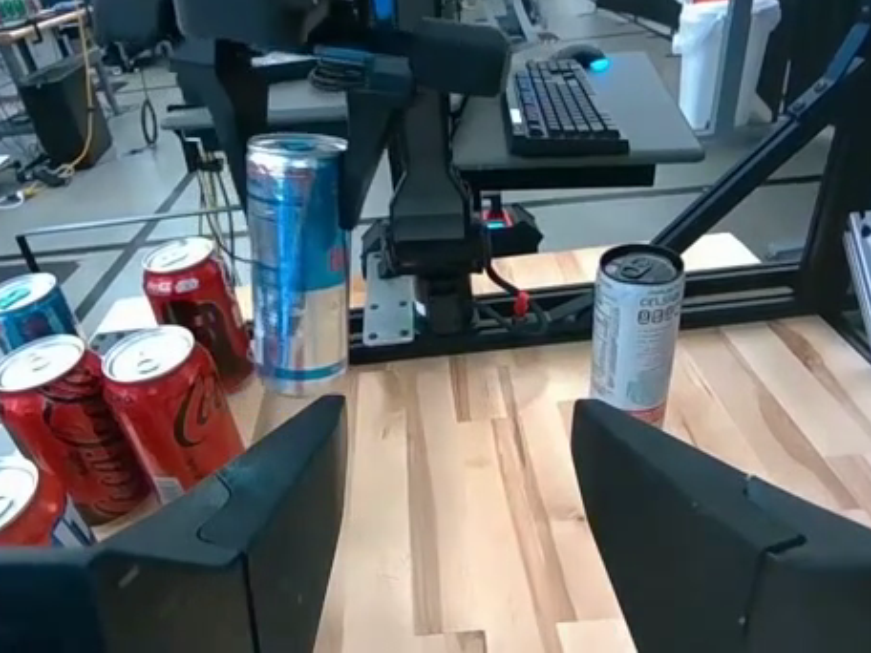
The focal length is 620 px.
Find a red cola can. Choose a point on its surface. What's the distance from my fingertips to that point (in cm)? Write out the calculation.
Where the fingertips would meet: at (462, 423), depth ≈ 11.0 cm
Red cola can: at (52, 411), depth ≈ 36.1 cm
Forward = object depth - fingertip depth = 36.1 - 11.0 = 25.1 cm
Right of the fingertips ≈ -21.7 cm
Down from the fingertips ≈ 3.8 cm
Distance = √(forward² + right² + down²) = √(25.1² + (-21.7)² + 3.8²) = 33.4 cm
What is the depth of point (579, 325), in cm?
60.0
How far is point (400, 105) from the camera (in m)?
0.27
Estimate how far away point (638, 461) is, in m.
0.08
